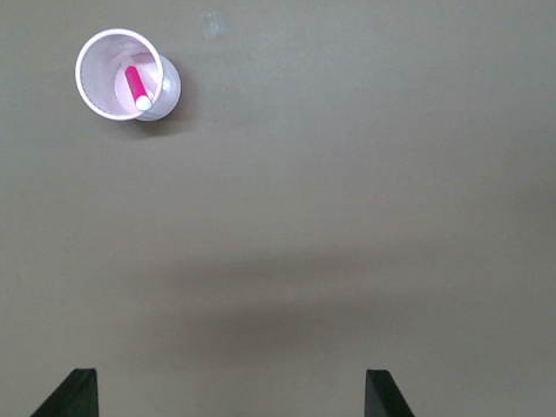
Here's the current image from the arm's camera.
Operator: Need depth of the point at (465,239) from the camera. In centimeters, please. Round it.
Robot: Roughly 57 cm from the viewpoint.
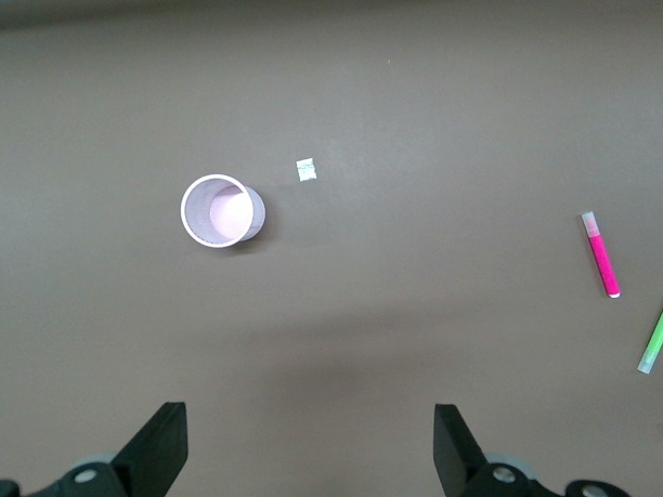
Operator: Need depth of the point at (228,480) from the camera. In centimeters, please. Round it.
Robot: Roughly 64 cm from the viewpoint.
